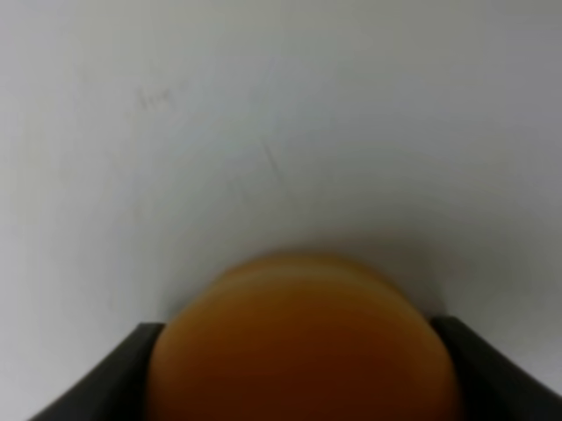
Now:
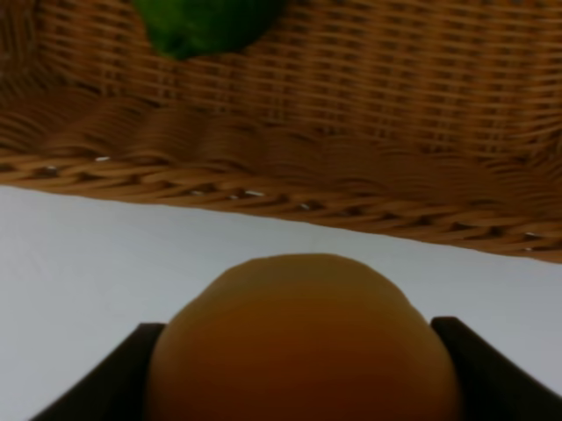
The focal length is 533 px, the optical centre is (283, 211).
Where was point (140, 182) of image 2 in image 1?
out of view
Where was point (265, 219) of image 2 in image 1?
out of view
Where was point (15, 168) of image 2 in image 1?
out of view
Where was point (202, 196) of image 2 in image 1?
out of view
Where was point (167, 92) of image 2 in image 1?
out of view
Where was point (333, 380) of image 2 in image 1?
moved
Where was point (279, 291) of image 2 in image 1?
moved
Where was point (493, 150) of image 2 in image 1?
out of view
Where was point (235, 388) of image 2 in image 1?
moved
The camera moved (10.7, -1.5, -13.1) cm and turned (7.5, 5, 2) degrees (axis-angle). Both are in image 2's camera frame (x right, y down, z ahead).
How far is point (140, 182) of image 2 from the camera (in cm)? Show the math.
Same point in image 1: out of view, so can't triangulate
Depth by eye ~ 18.8 cm
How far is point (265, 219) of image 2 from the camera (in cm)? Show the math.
Same point in image 1: out of view, so can't triangulate
Depth by eye ~ 25.6 cm
